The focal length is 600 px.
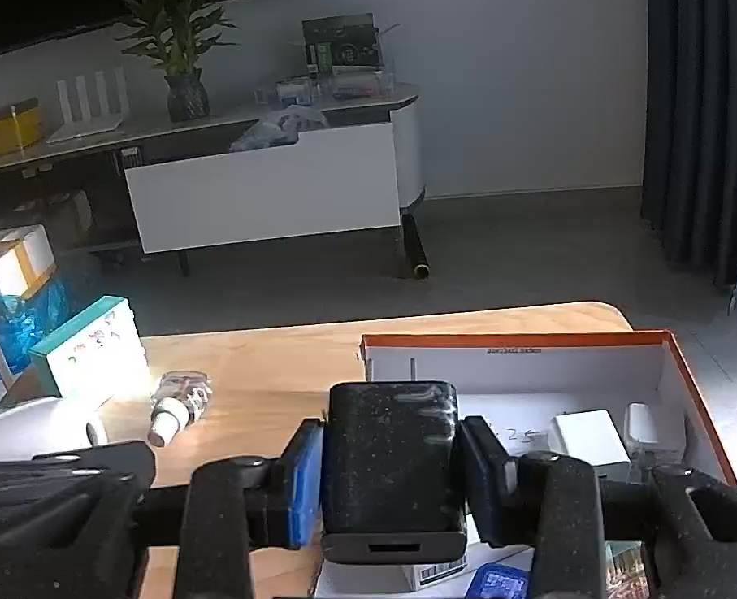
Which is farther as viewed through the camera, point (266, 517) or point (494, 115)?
point (494, 115)

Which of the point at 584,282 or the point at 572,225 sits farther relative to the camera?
the point at 572,225

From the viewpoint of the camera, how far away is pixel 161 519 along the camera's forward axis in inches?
3.40

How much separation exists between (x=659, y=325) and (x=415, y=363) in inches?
36.77

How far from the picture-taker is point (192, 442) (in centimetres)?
42.7

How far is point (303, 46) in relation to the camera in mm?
1528

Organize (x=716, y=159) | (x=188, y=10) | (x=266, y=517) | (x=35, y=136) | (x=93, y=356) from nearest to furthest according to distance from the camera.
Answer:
(x=266, y=517)
(x=93, y=356)
(x=716, y=159)
(x=188, y=10)
(x=35, y=136)

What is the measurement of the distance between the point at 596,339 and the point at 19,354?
4.199 feet

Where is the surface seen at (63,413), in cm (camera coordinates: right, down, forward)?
(-9.6, 3.6, 17.1)

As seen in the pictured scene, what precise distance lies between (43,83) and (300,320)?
1076mm

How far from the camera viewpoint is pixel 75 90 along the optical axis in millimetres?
1530

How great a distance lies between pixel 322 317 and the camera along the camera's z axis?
1.358 metres

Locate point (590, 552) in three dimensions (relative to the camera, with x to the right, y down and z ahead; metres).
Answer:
(0.027, 0.031, 0.067)

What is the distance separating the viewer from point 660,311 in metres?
1.213

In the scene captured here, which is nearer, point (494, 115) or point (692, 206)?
point (692, 206)

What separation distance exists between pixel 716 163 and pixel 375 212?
0.785 m

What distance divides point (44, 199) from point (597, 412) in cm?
161.8

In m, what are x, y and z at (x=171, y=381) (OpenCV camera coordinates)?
(-0.152, 0.064, 0.450)

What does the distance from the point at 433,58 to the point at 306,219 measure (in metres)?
0.619

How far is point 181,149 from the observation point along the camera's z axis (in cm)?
131.9

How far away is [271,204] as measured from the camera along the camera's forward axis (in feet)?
4.195

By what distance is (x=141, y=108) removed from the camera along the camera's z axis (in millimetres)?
1568

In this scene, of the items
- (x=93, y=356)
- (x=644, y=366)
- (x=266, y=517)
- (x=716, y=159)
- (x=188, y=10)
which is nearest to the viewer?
(x=266, y=517)
